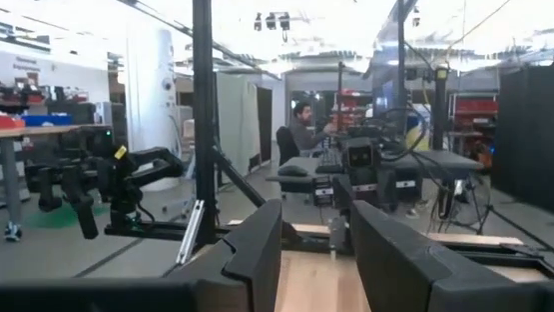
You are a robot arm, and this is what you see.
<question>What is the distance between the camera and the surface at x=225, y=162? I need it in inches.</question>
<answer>30.3in.</answer>
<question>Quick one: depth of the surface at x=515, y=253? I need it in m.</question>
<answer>0.686m.</answer>
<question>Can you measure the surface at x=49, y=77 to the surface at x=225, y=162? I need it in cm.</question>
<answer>525.0cm.</answer>
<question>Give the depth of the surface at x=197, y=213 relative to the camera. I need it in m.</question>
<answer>0.764m.</answer>
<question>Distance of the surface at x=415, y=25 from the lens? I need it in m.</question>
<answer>4.515m.</answer>
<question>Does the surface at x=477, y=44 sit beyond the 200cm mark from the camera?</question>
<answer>Yes.</answer>
